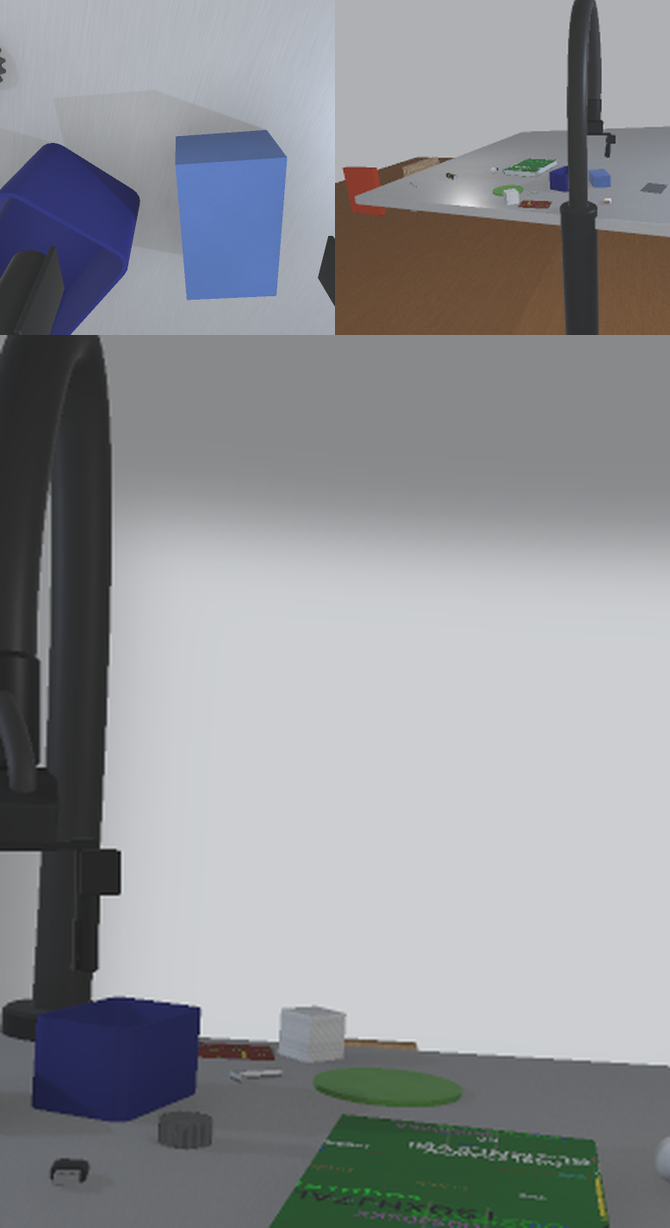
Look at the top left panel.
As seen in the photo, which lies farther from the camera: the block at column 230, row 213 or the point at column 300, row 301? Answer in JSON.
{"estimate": "point at column 300, row 301"}
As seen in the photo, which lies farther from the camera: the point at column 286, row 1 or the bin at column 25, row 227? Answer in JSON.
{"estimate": "bin at column 25, row 227"}
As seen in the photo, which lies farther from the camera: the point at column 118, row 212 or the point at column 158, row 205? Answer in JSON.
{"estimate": "point at column 158, row 205"}
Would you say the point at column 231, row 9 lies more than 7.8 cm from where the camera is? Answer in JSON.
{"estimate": true}
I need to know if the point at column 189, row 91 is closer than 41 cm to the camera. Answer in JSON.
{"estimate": true}
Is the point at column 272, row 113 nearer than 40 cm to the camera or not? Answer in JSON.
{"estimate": true}
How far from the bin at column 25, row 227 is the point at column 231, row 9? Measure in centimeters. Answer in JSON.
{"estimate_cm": 17}
